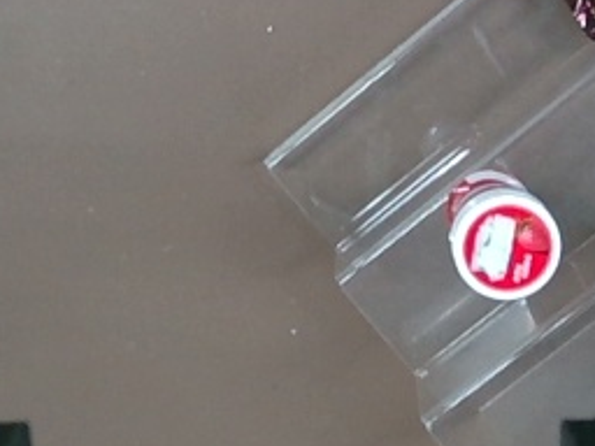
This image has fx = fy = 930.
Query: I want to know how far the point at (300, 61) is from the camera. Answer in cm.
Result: 60.2 cm
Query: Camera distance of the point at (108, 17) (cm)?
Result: 60.9 cm
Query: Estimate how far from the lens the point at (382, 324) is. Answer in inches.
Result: 23.3 in
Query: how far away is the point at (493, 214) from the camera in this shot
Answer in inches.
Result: 16.0 in
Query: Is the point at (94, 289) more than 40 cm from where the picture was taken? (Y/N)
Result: Y
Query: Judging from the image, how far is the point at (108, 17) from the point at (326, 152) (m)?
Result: 0.170 m
